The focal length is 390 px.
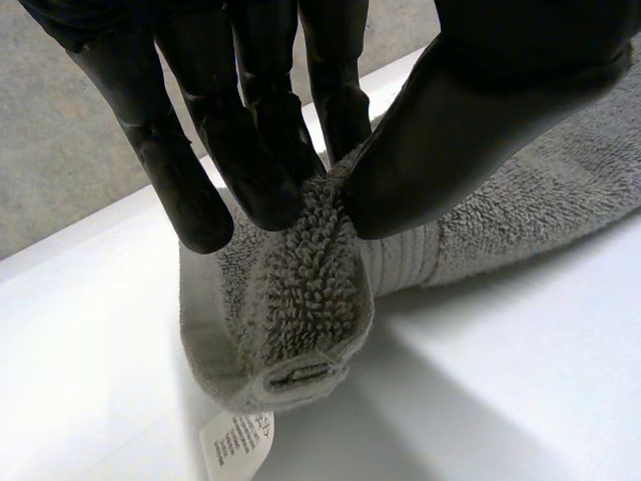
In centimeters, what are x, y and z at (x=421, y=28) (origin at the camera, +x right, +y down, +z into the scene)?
(20.1, -43.5, 78.8)

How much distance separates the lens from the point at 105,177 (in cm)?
61.7

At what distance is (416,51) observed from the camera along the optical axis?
2.596ft

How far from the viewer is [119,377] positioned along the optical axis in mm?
212

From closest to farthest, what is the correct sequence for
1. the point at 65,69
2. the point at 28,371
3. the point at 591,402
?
the point at 591,402 < the point at 28,371 < the point at 65,69

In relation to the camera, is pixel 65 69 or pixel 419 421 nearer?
pixel 419 421

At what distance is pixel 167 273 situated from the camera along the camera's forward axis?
306 millimetres

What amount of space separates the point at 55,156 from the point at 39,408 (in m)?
0.488

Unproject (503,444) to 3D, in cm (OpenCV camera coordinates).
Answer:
(5.5, 6.0, 11.7)

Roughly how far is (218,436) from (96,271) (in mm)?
282

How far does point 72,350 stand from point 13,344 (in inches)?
3.42

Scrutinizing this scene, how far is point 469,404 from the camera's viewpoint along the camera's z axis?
0.431ft

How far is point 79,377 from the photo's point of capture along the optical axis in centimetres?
22.7

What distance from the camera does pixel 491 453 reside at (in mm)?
117

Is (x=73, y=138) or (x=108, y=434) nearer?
(x=108, y=434)

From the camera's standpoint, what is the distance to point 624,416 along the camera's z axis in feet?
0.369

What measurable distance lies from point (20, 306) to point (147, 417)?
0.927 feet
